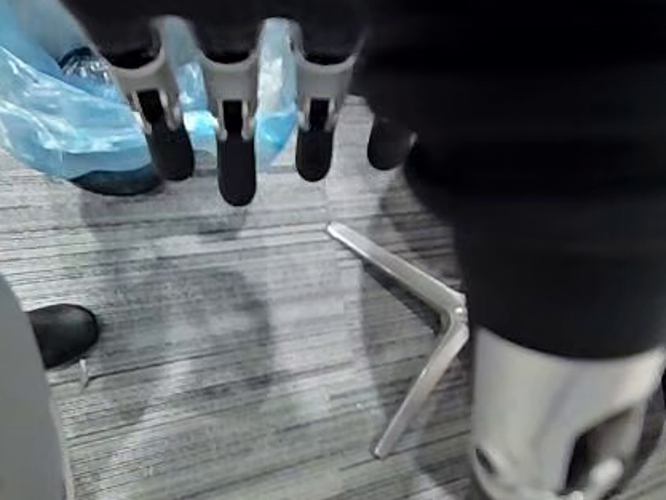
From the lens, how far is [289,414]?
22.90 inches

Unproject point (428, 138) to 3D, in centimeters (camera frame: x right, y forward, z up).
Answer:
(1.2, 6.4, 1.4)

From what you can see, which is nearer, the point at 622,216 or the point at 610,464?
the point at 622,216

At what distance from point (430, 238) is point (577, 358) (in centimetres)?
67.1

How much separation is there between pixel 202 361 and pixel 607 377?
1.716ft

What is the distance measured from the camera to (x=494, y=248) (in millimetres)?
66

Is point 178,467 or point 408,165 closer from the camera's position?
point 408,165

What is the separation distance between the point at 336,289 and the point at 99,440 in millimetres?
336

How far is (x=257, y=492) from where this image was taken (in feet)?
1.796

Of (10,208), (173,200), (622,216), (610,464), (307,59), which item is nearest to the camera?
(622,216)

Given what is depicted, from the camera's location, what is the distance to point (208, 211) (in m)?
0.578

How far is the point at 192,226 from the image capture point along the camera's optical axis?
0.565 metres

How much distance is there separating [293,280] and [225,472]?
0.245 metres

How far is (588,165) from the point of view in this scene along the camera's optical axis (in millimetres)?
56

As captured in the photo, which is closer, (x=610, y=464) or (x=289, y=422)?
(x=610, y=464)

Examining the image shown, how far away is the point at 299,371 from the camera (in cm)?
59.7

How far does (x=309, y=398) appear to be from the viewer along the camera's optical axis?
0.598 meters

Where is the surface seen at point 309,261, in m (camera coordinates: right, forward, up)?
(-0.032, 0.631, -0.015)

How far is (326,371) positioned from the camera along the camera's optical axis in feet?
2.017

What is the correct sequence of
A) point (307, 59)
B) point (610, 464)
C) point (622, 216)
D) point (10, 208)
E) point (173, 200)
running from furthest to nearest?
point (173, 200) → point (10, 208) → point (307, 59) → point (610, 464) → point (622, 216)

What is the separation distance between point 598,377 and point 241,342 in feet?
1.737

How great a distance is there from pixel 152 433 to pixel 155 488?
0.059 meters

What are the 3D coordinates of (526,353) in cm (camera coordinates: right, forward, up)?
(2.7, 7.1, -1.5)
